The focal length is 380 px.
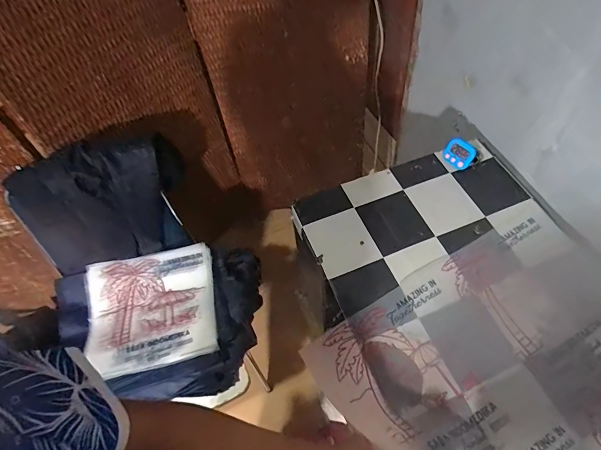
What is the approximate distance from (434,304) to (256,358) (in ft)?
3.009

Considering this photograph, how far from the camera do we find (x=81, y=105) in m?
0.945

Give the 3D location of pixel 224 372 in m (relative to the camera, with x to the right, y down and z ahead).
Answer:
(-0.195, 0.382, 0.996)

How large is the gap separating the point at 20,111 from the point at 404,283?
0.892 metres

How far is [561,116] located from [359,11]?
64.4cm

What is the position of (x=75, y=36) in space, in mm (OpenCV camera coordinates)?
(-476, -401, 837)

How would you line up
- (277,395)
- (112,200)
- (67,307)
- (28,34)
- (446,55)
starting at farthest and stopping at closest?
(277,395) → (446,55) → (67,307) → (112,200) → (28,34)

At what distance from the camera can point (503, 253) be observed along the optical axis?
77.9cm

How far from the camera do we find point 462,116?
115.0 cm

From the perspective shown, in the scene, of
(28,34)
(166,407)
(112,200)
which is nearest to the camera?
(166,407)

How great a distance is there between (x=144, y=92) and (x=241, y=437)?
971 mm

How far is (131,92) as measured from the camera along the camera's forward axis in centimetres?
106.9

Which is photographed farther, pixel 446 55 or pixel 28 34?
pixel 446 55

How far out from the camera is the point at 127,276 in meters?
1.078

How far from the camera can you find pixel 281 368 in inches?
56.17

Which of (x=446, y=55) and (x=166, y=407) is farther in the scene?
(x=446, y=55)

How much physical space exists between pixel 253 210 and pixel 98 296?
2.732 feet

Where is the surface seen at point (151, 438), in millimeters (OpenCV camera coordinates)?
(-149, 215, 393)

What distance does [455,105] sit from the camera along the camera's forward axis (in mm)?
1164

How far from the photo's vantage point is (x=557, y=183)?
0.849 metres

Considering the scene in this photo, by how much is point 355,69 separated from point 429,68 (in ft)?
0.800

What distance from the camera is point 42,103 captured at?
0.873 metres
